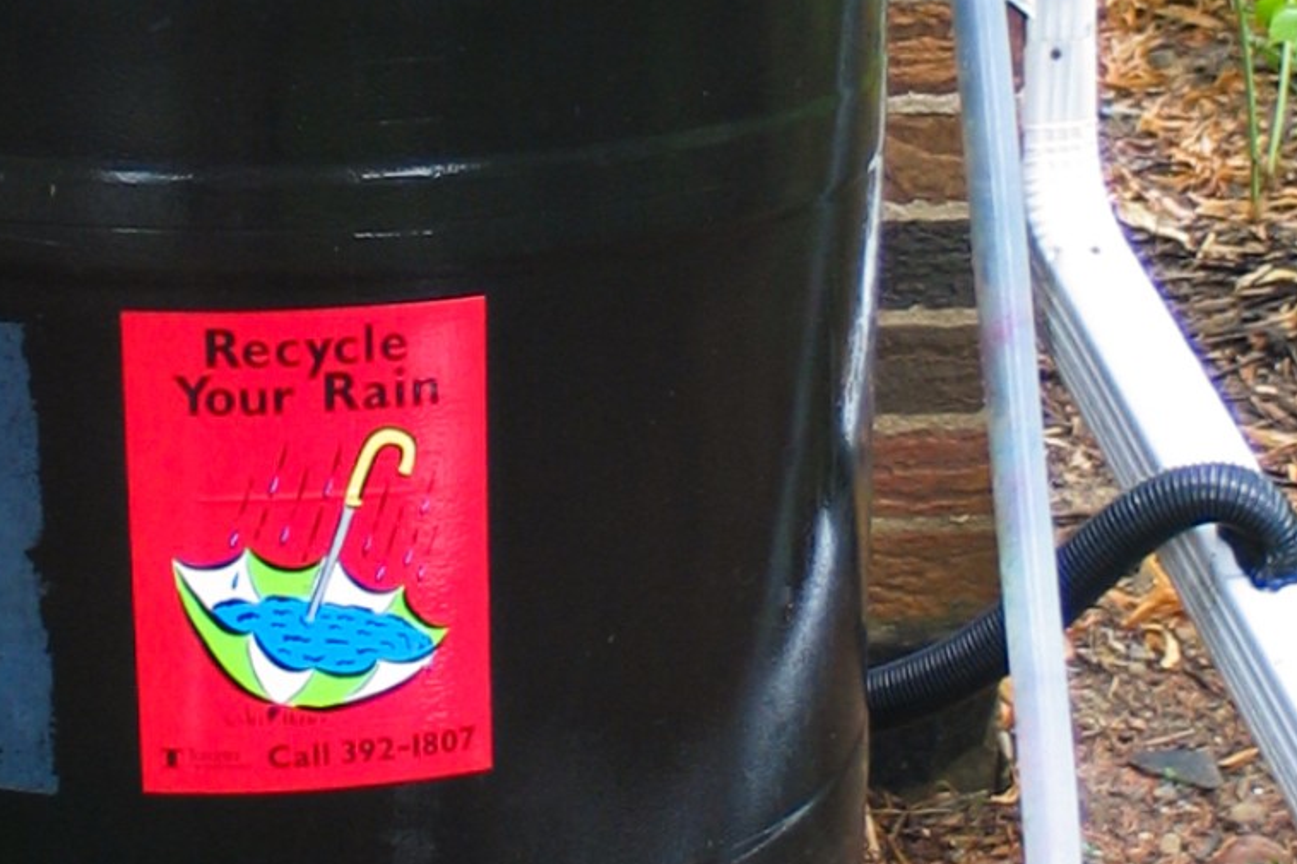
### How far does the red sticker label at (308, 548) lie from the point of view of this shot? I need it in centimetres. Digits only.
139.9

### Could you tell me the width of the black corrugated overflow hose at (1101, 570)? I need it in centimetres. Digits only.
3.4

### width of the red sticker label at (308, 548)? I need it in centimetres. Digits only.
14.7

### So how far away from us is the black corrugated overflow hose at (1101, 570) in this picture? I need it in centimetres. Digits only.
180.4

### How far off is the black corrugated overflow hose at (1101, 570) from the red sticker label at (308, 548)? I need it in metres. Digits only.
0.576

